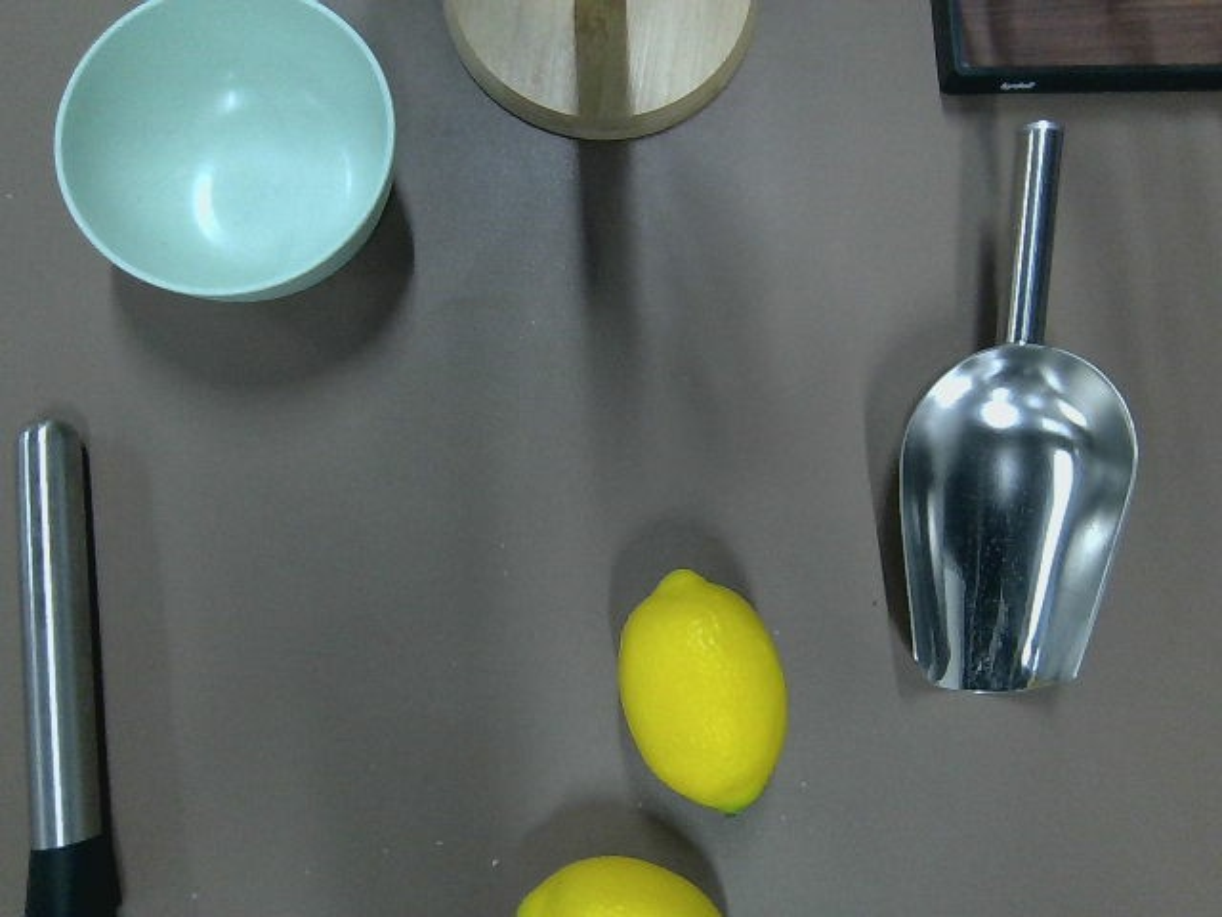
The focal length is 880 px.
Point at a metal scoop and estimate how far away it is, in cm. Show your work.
Position in the image: (1020, 444)
Endpoints: (935, 386), (1135, 444)
Span in pixels = sqrt((1135 - 935)^2 + (444 - 386)^2) = 208 px
True span: about 8.5 cm
Distance from the camera = focal length * true span / span in pixels = 880 * 8.5 / 208 = 36.0 cm
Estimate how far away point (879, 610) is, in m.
0.388
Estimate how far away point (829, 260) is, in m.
0.411
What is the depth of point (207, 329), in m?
0.397
